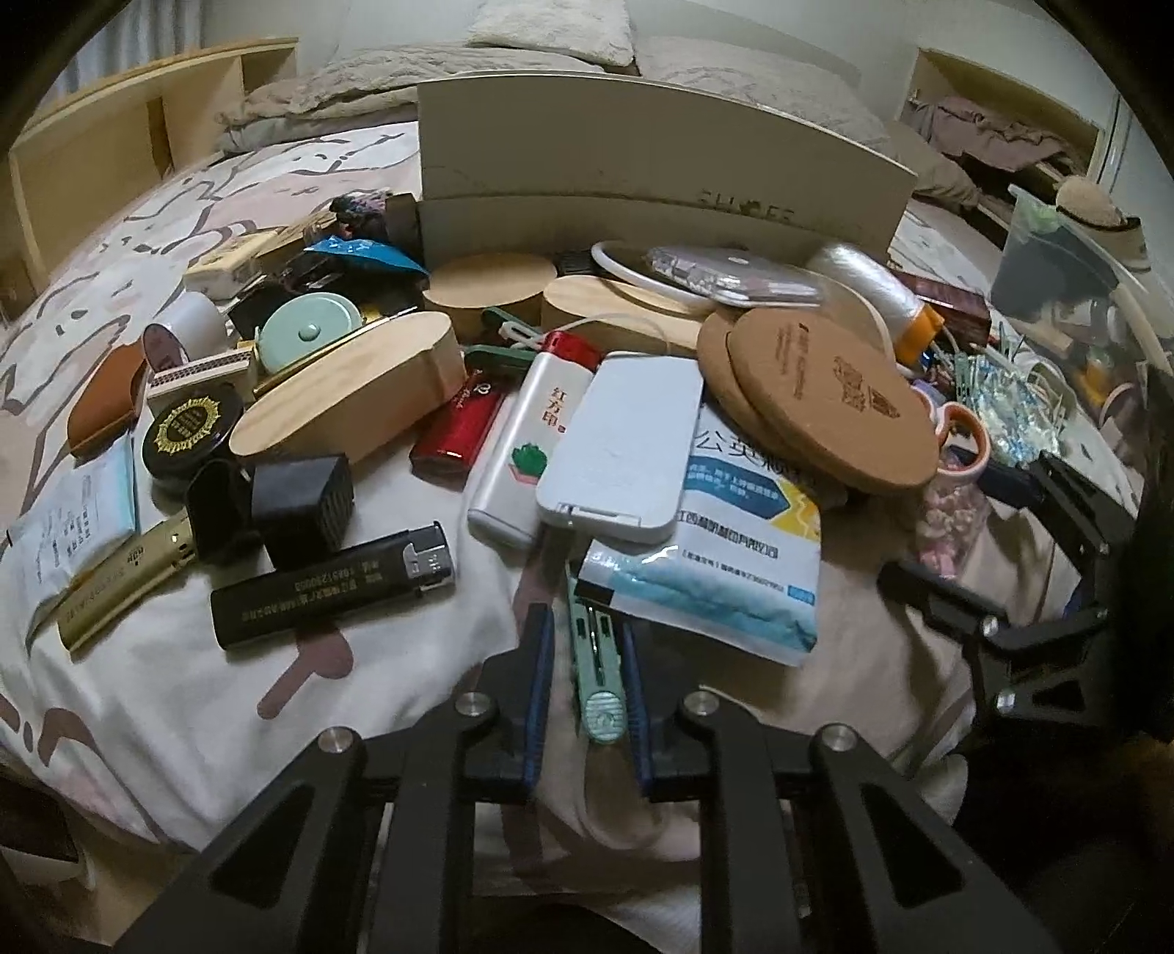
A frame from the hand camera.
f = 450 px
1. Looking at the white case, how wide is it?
About 0.038 meters
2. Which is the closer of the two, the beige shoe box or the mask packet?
The mask packet
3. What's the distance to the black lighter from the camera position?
About 0.112 meters
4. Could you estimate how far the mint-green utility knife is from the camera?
About 0.104 meters
